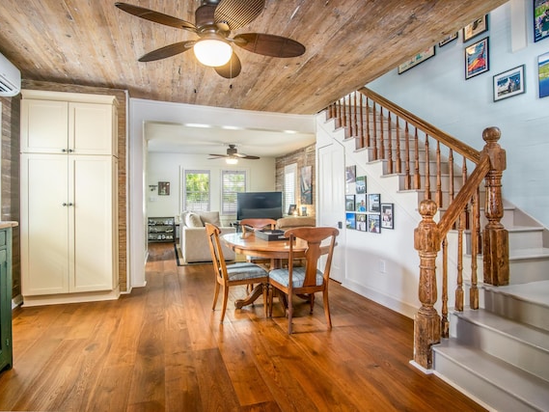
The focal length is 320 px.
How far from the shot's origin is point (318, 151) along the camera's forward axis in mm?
4898

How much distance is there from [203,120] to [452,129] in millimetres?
3252

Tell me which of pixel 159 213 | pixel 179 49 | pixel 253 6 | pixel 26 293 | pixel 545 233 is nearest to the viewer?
pixel 253 6

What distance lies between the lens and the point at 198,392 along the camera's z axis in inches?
76.1

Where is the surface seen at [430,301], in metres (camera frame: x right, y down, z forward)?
(1.03, 0.63, 2.11)

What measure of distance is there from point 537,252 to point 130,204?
4.33 meters

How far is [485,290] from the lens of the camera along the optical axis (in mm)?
2275

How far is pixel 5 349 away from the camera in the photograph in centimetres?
215

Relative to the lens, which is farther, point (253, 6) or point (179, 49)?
point (179, 49)

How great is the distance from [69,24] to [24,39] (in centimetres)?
58

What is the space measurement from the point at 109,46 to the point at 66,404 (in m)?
2.72

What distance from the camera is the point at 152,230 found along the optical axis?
8.90m

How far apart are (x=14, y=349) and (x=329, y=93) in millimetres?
3975

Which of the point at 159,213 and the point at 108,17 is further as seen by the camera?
the point at 159,213

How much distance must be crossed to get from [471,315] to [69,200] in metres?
3.92

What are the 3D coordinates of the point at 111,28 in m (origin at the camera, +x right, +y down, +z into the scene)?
(-1.27, -1.38, 2.55)

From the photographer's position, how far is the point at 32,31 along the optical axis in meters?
2.61

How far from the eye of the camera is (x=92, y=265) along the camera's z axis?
3.69 meters

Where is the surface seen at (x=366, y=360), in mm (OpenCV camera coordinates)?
(651, 1093, 2286)

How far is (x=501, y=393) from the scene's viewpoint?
1.67 m

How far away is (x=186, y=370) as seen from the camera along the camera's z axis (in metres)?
2.18

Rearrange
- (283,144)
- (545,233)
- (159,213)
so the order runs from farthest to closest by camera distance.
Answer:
(159,213), (283,144), (545,233)
